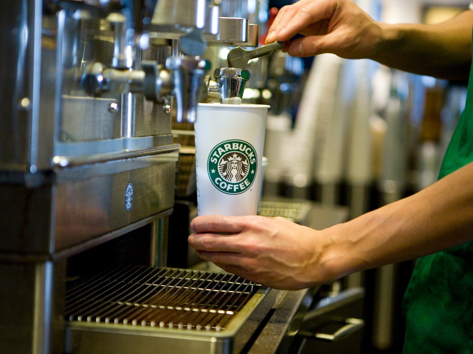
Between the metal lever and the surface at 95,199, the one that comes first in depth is the surface at 95,199.
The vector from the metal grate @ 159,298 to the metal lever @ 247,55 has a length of 13.5 inches.
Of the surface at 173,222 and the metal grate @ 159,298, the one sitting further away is the surface at 173,222.
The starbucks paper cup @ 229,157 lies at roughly 37.7 inches from the camera.
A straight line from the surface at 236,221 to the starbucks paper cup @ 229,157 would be 3.1 inches long.
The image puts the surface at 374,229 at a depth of 38.4 inches.
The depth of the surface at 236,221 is 37.6 inches.
